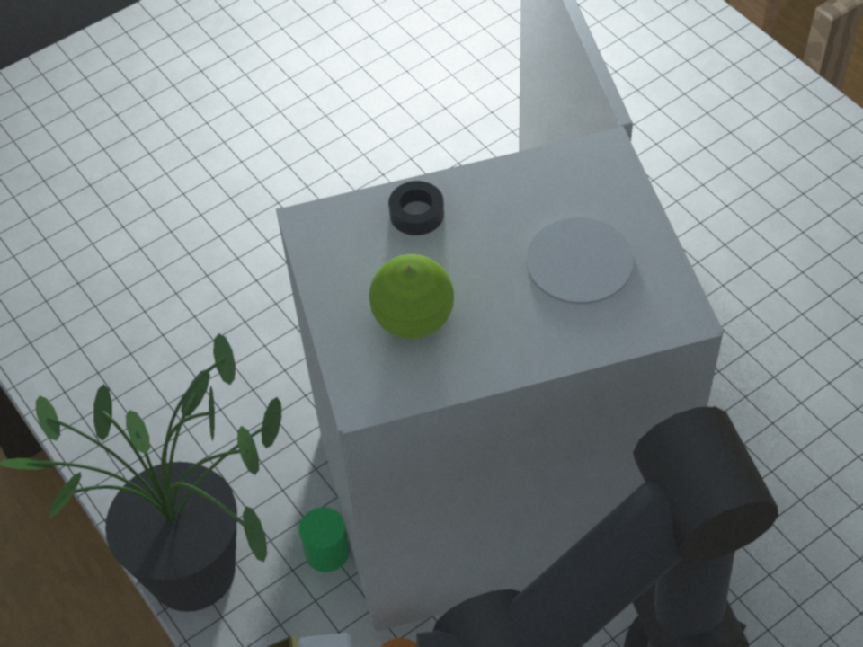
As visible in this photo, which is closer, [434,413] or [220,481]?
[434,413]

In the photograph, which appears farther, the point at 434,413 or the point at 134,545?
the point at 134,545

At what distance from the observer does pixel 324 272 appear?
1.383 meters

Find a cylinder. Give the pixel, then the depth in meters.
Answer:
(324, 539), 1.633 meters

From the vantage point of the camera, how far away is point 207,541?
5.118 feet

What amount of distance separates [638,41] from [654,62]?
1.90 inches

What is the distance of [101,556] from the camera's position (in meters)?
2.725

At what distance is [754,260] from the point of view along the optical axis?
6.271 feet

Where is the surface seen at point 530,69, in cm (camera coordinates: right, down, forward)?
(12.5, -32.0, 182.5)

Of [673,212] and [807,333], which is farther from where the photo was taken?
[673,212]

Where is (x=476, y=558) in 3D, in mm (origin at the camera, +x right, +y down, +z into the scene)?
(49, 252, 1552)

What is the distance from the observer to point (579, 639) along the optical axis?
1.245 meters

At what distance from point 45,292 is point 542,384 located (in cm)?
88.0

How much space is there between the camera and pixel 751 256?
191.5 centimetres

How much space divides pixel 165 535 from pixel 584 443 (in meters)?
0.476

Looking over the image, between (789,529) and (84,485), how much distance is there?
2.760 ft

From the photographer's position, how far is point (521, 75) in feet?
6.186

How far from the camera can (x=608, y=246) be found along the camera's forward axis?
1.382 meters
